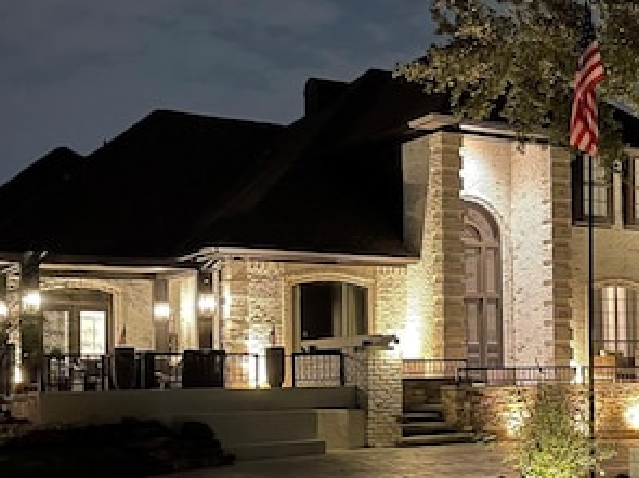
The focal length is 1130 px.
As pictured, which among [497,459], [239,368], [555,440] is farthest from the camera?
[239,368]

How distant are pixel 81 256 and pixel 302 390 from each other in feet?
17.9

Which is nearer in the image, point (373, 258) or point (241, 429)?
point (241, 429)

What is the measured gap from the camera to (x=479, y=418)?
69.3ft

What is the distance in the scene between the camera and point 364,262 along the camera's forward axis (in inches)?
942

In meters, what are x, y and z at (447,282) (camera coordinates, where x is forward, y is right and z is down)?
(23.72, 2.70, 0.91)

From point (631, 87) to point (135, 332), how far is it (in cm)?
1234

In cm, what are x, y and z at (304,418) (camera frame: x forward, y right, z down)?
(1921, -25, 305)

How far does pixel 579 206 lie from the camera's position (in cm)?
2627

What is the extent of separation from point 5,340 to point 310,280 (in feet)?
19.9

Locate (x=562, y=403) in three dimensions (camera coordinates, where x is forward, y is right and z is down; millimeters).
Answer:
(13200, 2884, 1963)

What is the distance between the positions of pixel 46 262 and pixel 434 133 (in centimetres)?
831

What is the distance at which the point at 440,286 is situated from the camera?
23718 mm

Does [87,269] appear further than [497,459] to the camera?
Yes

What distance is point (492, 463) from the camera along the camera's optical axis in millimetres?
17286

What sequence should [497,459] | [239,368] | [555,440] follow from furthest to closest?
[239,368], [497,459], [555,440]

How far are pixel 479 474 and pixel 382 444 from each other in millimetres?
3914

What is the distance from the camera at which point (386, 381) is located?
20.0 m

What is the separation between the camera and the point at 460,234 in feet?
79.1

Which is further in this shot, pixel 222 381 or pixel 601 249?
pixel 601 249

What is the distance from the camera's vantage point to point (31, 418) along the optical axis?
18.6 m

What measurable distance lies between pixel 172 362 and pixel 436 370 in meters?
5.54

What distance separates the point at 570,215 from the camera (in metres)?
25.2
